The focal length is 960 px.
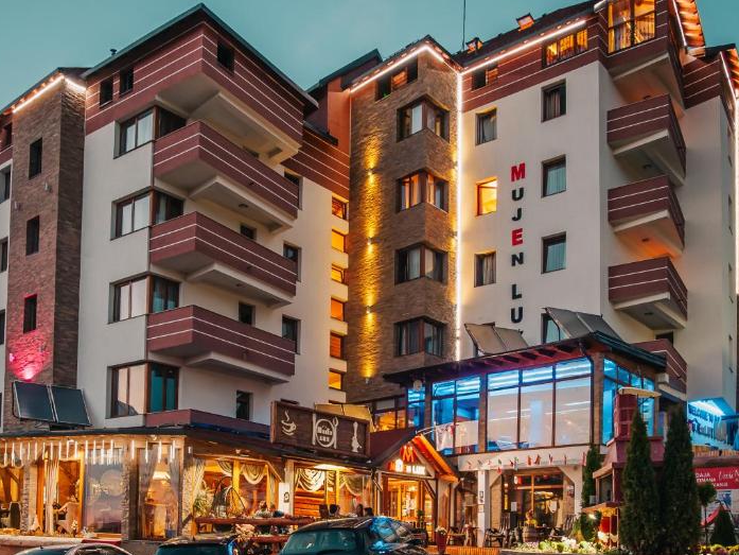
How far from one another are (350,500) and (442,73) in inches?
808

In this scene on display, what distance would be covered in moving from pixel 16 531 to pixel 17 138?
748 inches

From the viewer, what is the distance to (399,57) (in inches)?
1722

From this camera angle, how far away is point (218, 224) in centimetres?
3491

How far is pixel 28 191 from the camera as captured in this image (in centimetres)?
3959

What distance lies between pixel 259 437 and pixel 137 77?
1683cm

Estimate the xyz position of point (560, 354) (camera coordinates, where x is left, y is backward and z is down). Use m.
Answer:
(-6.56, -32.99, 2.67)

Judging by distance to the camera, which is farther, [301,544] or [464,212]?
[464,212]

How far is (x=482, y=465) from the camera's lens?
34640mm

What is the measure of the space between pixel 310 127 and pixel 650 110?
1450 centimetres

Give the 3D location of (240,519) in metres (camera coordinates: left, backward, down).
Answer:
(3.30, -24.13, 6.16)

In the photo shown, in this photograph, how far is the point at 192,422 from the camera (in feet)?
110

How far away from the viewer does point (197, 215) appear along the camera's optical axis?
113ft

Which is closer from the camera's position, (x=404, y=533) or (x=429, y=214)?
(x=404, y=533)

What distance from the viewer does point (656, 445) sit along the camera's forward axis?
60.3 ft

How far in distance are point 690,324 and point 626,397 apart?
21.6m

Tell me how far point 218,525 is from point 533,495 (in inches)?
550

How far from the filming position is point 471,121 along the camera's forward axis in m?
43.3

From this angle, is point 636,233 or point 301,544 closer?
point 301,544

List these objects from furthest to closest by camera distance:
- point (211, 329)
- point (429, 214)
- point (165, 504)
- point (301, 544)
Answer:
point (429, 214), point (211, 329), point (165, 504), point (301, 544)

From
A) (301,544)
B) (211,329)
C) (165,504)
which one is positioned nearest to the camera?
(301,544)

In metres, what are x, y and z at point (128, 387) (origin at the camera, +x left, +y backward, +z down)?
(8.91, -35.10, 4.08)

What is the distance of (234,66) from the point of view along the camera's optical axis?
1475 inches
